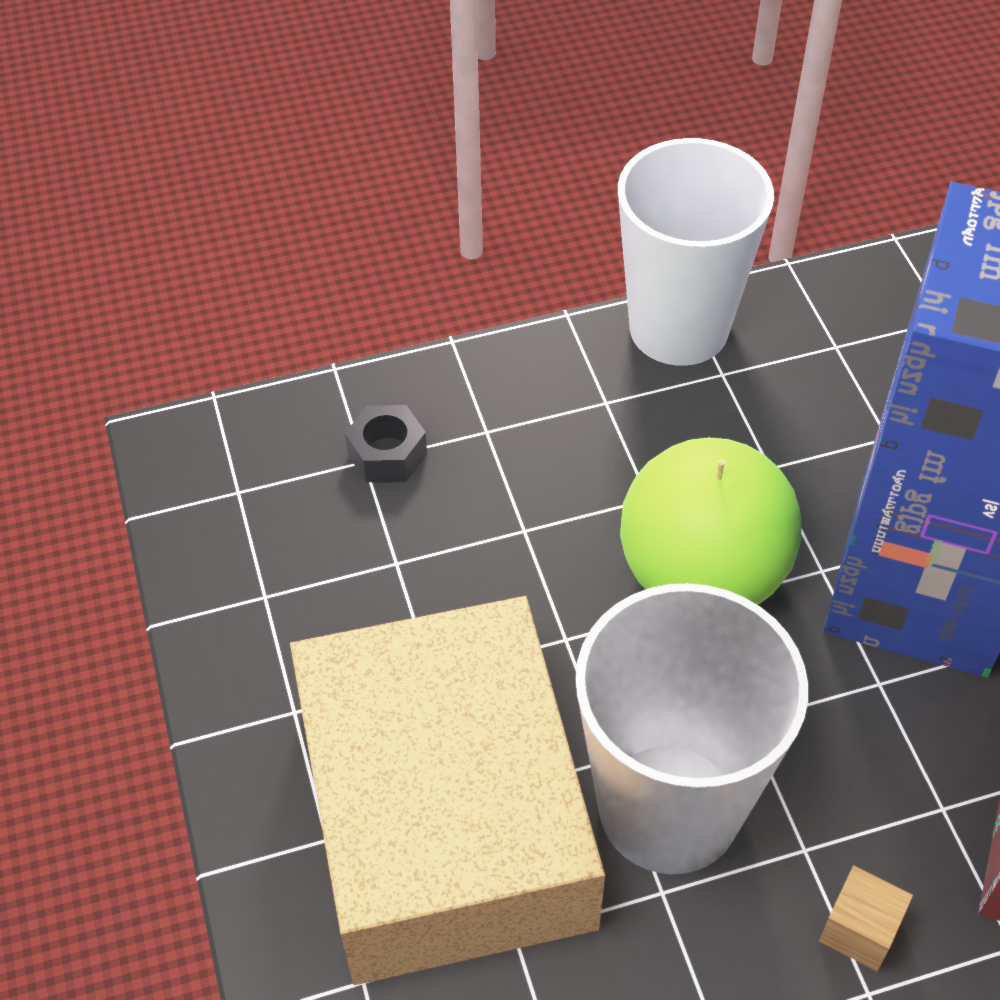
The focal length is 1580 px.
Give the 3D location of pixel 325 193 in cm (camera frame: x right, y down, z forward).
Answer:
(-22.3, -39.2, 202.5)

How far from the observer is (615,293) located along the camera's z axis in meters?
1.918

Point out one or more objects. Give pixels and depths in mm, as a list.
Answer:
- cube (865, 918): 581 mm
- cup (685, 718): 629 mm

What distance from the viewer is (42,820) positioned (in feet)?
4.986

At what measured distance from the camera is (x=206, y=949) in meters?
1.443

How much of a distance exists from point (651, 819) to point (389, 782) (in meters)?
0.096

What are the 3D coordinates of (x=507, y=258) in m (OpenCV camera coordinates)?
(0.009, -0.298, 1.954)

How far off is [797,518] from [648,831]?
15.3cm

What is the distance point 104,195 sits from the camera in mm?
2027

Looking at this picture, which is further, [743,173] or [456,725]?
[743,173]

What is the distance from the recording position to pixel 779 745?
1.756 feet

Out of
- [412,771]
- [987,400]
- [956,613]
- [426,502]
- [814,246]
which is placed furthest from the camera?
[814,246]

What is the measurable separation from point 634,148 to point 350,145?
37.2cm

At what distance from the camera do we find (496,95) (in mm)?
2133

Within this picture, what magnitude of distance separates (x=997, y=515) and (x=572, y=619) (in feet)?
0.619

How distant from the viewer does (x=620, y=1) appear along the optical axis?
2.250 metres

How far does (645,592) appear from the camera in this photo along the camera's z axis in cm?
57.2

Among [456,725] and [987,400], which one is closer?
[987,400]
